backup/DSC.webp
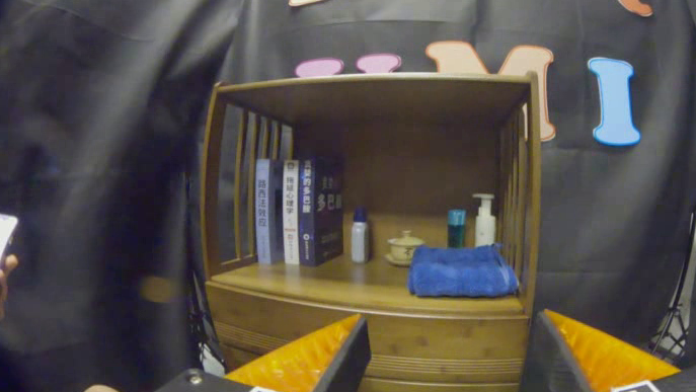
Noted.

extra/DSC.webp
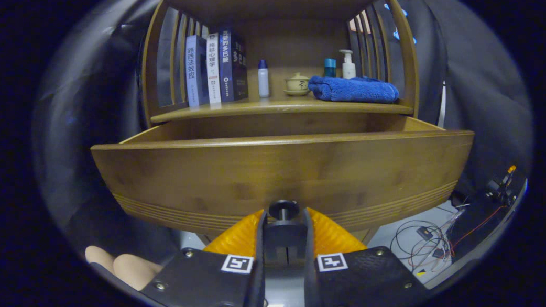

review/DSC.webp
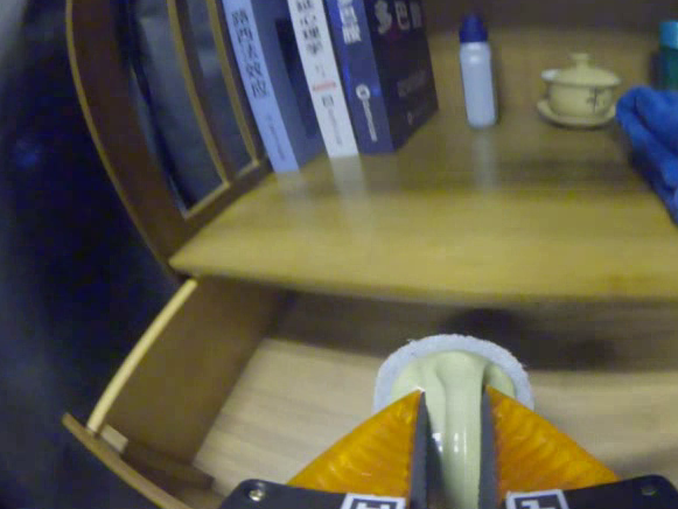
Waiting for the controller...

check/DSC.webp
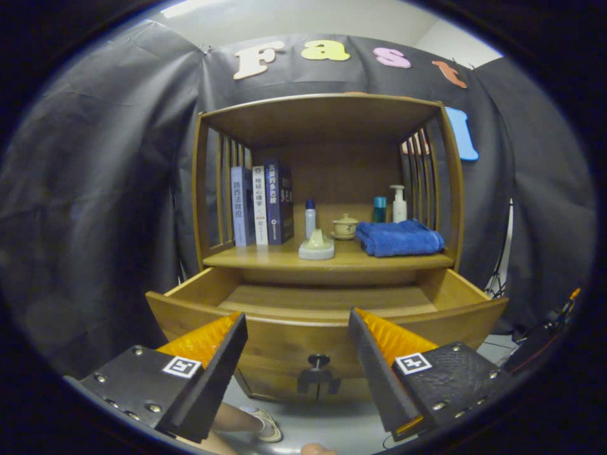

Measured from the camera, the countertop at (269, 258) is 429 mm away.
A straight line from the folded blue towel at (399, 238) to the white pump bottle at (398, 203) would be 250 mm long.
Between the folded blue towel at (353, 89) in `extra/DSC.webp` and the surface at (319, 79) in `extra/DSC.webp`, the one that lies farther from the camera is the surface at (319, 79) in `extra/DSC.webp`.
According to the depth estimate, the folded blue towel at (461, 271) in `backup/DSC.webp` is 484 mm from the camera.
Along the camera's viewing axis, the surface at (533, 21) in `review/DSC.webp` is 326 mm out.
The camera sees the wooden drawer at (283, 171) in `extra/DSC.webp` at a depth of 140 mm.
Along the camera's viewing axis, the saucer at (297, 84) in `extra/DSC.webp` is 465 mm out.
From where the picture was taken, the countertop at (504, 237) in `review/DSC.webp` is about 205 mm away.
